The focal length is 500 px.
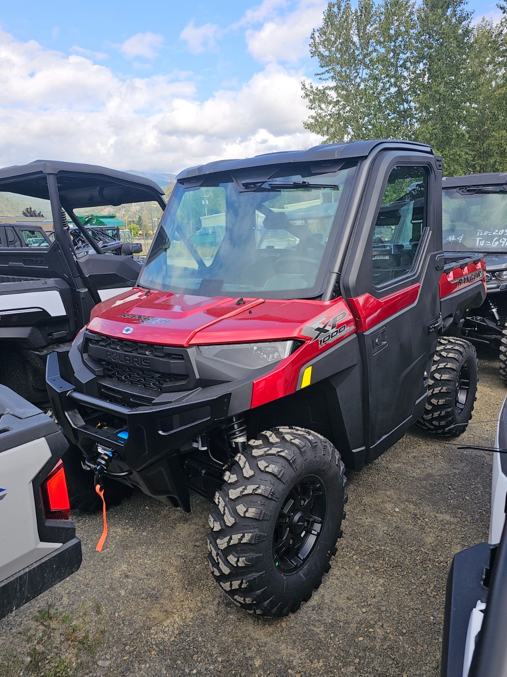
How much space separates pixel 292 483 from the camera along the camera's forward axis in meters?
2.32

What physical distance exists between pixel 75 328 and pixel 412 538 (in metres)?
3.32

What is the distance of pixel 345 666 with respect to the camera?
7.15 feet

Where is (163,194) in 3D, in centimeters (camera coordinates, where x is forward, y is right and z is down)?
(505, -91, -145)

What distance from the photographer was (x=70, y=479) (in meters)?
3.20

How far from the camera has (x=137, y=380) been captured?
2.51 m

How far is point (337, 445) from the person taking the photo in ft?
9.27

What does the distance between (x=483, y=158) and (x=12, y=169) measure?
861 inches

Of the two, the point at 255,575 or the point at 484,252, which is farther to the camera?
the point at 484,252

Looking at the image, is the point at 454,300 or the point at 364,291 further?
the point at 454,300

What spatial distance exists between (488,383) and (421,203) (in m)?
3.16

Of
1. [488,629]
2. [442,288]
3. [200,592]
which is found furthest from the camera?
[442,288]

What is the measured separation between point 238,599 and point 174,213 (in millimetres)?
2314

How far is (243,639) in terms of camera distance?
234 cm

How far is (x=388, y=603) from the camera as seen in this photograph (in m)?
2.51

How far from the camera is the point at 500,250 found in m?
6.19

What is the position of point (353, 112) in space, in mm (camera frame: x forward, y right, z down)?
(21475, 4318, -9738)

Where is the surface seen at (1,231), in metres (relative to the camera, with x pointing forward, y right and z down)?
(8.39, -4.20, -1.79)

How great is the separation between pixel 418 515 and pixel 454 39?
2058cm

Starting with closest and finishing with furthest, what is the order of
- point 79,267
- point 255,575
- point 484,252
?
point 255,575, point 79,267, point 484,252

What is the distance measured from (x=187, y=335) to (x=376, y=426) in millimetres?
1269

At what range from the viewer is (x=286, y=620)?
2.44m

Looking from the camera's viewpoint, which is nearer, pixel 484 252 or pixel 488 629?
pixel 488 629
